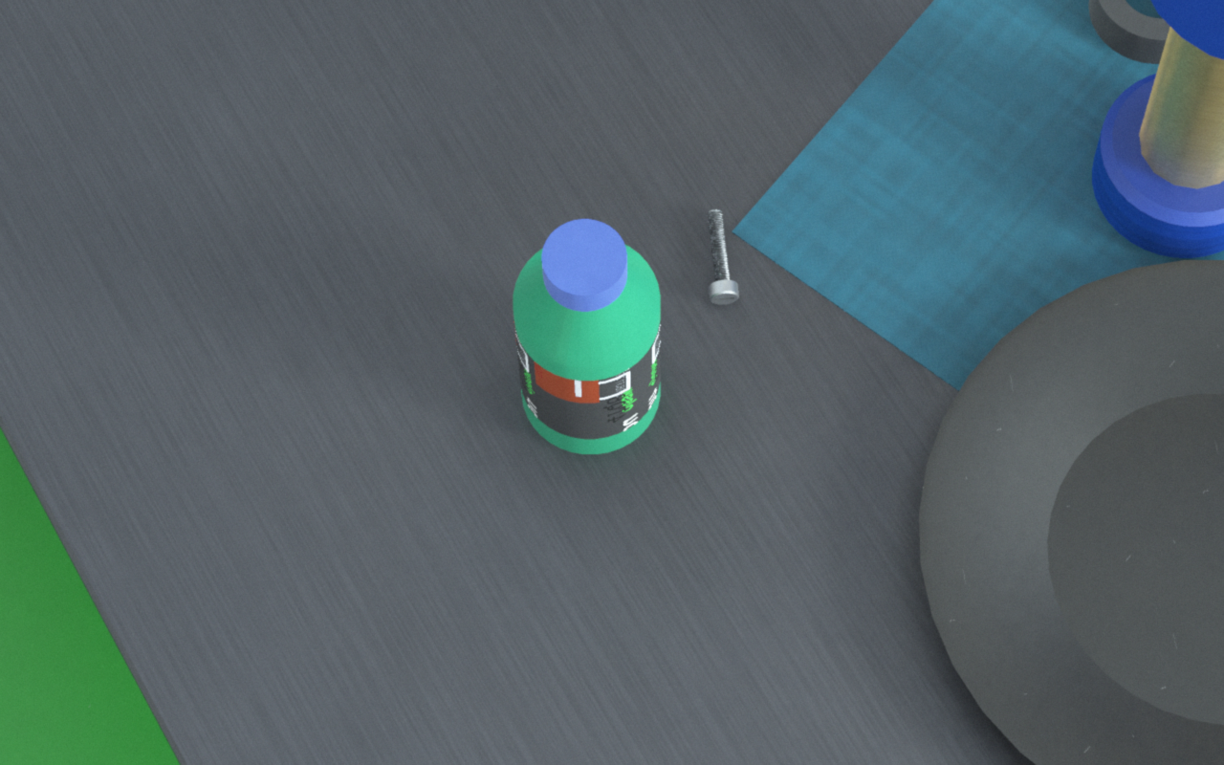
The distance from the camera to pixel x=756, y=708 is 1.154 metres.
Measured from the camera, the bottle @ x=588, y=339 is 1.117 metres away.
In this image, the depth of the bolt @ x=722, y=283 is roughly 1.213 metres.
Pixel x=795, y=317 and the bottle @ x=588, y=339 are 0.130 metres apart.
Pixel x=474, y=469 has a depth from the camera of 1.195 metres.
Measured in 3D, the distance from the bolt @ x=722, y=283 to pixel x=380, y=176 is 0.146 metres.
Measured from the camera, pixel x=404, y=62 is 1.268 metres away.
